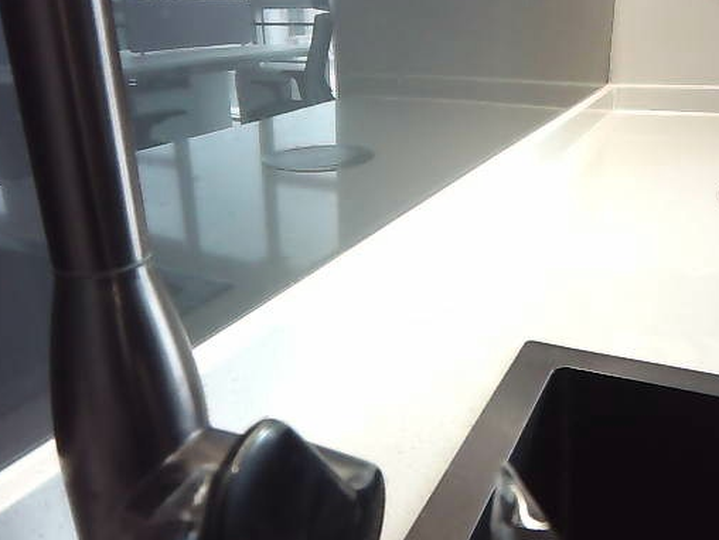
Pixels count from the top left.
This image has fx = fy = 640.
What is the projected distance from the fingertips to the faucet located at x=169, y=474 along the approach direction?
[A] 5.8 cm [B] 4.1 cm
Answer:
[A] 5.8 cm
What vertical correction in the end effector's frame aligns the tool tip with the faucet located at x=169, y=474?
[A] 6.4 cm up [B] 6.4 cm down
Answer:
[B] 6.4 cm down
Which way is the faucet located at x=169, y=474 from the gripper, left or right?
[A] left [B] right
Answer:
[A] left
